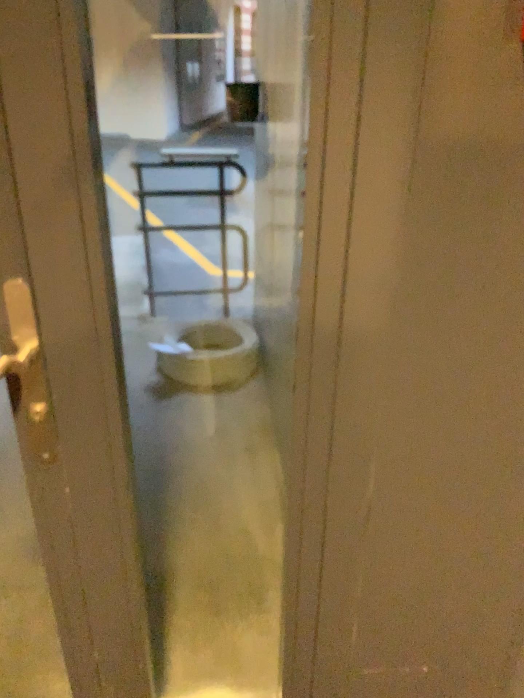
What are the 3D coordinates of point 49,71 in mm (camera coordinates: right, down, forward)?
(-236, -302, 657)

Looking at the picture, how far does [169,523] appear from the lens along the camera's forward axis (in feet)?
6.50

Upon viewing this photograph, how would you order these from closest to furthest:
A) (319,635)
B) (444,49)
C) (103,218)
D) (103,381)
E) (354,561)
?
(444,49) → (103,218) → (103,381) → (354,561) → (319,635)

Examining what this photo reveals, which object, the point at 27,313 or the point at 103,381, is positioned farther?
the point at 103,381

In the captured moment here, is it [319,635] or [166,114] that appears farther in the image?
[166,114]

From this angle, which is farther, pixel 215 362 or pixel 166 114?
pixel 215 362

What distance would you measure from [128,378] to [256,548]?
101 cm

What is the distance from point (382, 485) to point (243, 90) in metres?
1.10

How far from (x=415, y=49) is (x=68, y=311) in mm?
530

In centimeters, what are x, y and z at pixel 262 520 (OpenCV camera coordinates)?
(0, 61, 200)

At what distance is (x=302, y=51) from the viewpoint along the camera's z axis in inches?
26.9

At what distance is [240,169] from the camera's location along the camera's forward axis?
1789mm

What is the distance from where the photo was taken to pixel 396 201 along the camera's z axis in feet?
2.42

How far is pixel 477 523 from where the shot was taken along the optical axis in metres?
1.00

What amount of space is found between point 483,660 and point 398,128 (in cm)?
104

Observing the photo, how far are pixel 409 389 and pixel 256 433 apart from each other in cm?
162

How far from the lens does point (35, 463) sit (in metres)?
0.90

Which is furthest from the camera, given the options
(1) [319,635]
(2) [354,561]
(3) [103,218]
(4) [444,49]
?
(1) [319,635]

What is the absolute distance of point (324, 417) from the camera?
0.88 metres

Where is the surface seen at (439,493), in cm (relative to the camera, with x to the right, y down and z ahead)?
(29, 25, 96)

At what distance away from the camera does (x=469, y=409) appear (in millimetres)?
890

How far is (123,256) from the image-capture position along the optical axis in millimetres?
2117

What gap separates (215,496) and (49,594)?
3.63 feet
